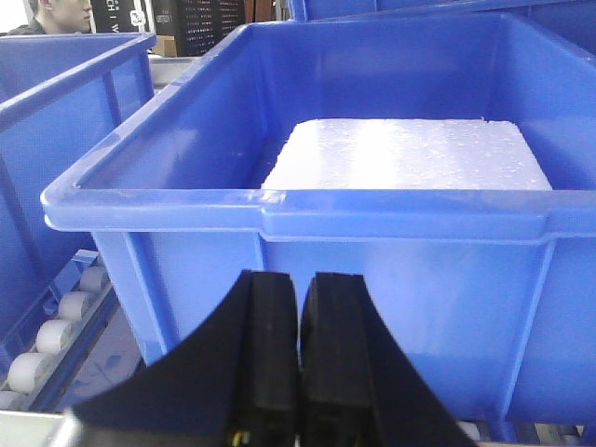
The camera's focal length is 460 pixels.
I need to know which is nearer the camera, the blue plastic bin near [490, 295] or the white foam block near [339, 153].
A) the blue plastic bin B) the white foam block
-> A
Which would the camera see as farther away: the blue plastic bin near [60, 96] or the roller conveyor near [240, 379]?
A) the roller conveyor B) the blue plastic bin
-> B
